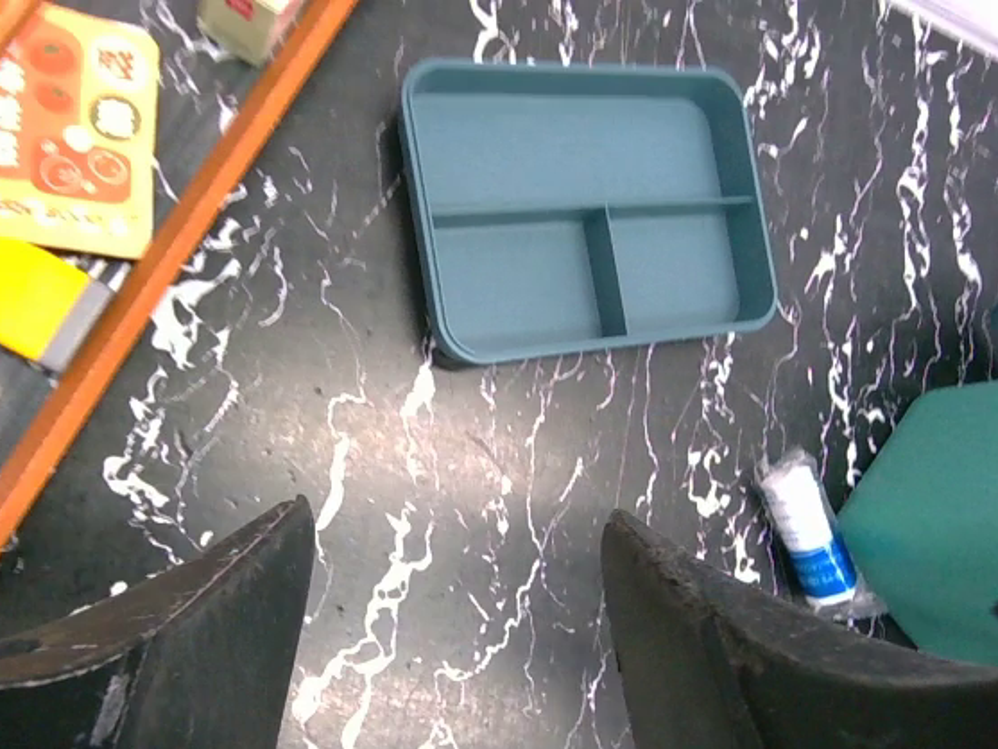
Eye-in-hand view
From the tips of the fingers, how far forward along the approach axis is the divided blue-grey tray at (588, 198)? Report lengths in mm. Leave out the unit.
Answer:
285
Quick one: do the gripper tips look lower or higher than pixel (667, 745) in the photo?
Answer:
higher
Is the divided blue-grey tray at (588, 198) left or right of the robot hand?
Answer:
right
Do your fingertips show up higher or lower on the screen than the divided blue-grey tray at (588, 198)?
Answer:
lower
